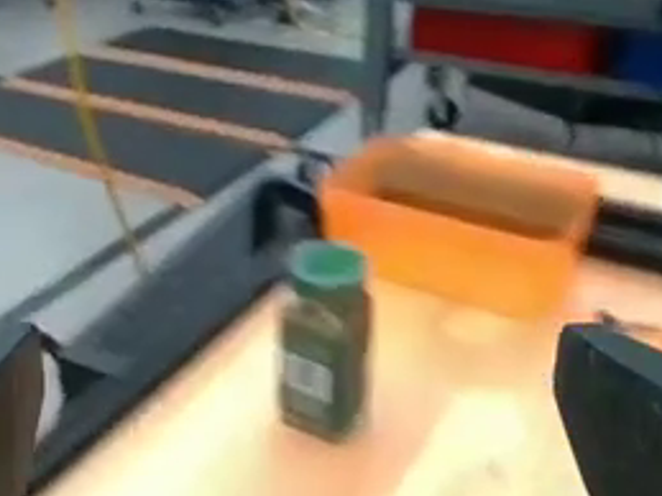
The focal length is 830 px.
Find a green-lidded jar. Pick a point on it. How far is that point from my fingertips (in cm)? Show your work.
Where the fingertips would meet: pixel (298, 372), depth: about 11.0 cm
Green-lidded jar: pixel (331, 308), depth: about 44.3 cm
Ahead = object depth - fingertip depth = 44.3 - 11.0 = 33.3 cm
Right of the fingertips: about 4.8 cm
Down from the fingertips: about 2.4 cm
Straight-line distance = sqrt(ahead^2 + right^2 + down^2) = sqrt(33.3^2 + 4.8^2 + 2.4^2) = 33.7 cm
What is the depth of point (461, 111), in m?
3.114
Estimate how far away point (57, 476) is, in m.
0.461
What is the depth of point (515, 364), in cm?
53.8
